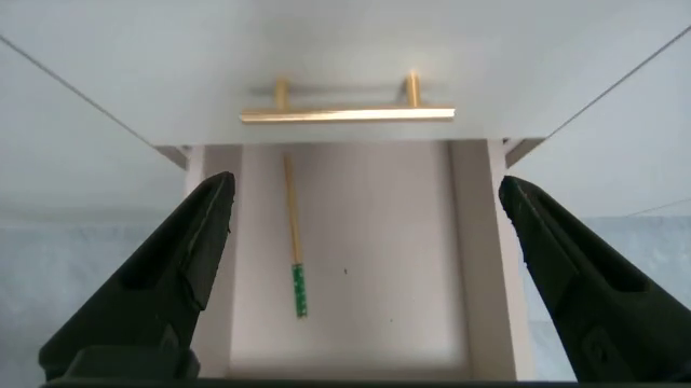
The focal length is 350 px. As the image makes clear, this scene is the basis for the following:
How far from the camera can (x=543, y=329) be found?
81.5 cm

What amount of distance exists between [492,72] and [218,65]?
191 mm

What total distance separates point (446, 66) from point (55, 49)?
24.5cm

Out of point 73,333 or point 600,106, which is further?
point 600,106

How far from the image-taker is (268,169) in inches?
21.20

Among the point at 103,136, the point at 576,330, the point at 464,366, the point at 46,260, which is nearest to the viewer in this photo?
the point at 576,330

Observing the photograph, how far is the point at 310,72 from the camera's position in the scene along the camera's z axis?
24.4 centimetres

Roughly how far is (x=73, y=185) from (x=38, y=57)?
1.045ft

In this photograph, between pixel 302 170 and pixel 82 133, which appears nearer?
pixel 82 133

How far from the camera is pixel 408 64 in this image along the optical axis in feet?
0.788

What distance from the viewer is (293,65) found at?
9.25 inches

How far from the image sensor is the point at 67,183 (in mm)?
459

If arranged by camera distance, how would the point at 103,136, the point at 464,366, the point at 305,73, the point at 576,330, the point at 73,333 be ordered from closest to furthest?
the point at 73,333, the point at 576,330, the point at 305,73, the point at 103,136, the point at 464,366

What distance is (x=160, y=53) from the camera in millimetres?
215

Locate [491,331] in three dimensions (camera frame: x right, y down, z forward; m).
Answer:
(0.167, 0.158, 0.398)

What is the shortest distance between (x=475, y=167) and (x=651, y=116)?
0.565ft

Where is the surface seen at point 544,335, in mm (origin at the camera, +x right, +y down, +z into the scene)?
(466, 333, 813)

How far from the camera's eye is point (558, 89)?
284 mm

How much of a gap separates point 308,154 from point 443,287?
10.90 inches

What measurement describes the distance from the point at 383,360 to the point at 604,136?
378mm

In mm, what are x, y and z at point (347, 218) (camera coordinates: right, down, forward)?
(4, 37, 519)

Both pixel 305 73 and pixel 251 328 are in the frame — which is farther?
pixel 251 328

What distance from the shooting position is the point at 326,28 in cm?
20.2
